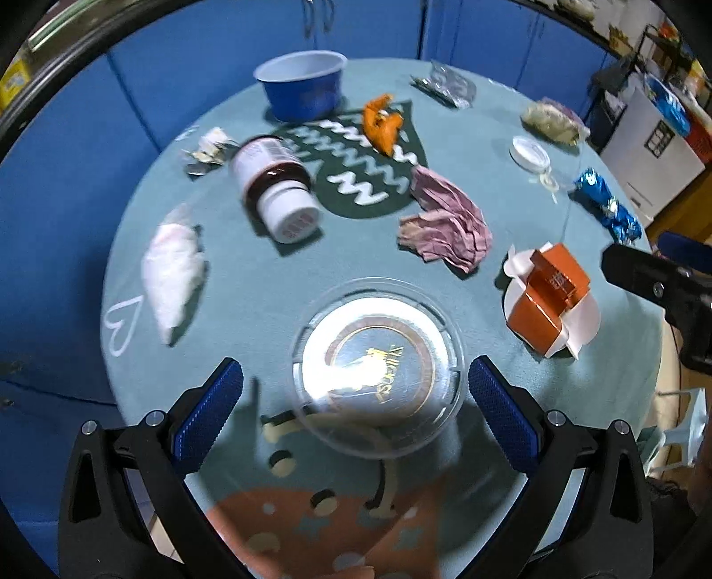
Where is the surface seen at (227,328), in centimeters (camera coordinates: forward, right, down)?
(14.3, -7.3, 2.4)

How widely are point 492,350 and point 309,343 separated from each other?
0.324 ft

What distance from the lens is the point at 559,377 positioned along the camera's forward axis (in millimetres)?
124

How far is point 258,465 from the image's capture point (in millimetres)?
112

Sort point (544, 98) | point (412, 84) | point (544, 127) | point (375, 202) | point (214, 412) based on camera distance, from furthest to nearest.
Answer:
point (544, 98), point (412, 84), point (544, 127), point (375, 202), point (214, 412)

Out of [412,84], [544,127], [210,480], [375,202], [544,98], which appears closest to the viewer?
[210,480]

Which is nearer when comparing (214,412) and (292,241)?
(214,412)

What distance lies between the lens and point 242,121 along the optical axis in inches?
9.12

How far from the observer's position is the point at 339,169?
190 millimetres

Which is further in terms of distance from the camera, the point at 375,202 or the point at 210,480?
the point at 375,202

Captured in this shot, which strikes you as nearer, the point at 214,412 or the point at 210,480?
the point at 214,412

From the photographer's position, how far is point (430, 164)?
19.2 centimetres

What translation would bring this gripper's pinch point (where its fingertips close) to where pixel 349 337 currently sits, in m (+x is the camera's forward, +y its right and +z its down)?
(0.009, -0.003, -0.008)

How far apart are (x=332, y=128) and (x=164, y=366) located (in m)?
0.227

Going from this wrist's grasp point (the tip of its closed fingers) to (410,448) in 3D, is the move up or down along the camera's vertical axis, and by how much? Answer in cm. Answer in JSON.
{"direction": "down", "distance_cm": 4.4}

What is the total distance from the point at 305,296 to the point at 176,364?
9.0 centimetres

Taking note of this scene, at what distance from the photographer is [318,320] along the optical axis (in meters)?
0.144

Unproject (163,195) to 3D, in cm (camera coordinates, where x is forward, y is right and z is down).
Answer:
(19.3, -17.4, -8.1)

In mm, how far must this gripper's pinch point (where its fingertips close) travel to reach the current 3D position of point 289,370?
35

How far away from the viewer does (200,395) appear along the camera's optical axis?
78 millimetres

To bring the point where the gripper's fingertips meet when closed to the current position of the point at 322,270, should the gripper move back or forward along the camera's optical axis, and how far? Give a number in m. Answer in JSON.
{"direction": "forward", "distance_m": 0.026}

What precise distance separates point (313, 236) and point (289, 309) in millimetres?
48

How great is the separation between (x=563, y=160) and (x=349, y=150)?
226 millimetres

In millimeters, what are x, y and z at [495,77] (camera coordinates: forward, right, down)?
(980, 733, -1087)

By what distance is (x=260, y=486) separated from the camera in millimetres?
106

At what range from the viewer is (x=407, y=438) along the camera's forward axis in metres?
0.117

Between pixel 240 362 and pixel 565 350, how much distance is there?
0.630 feet
